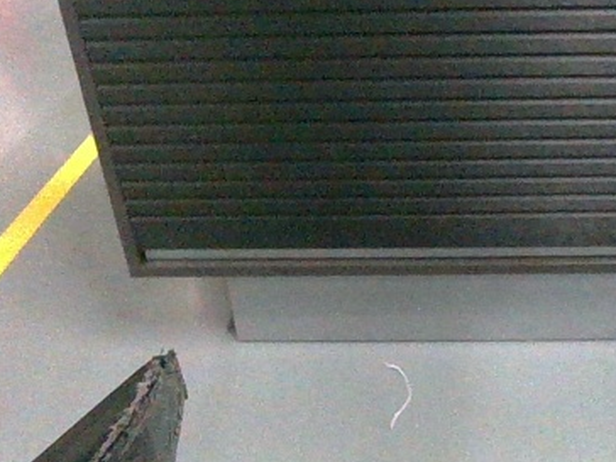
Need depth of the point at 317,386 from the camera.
91.5 cm
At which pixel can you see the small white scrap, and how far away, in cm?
395,417, 84.9 cm
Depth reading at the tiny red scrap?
I can't answer that: there isn't a tiny red scrap in the photo.
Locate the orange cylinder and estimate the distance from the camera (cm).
This photo doesn't show any orange cylinder.
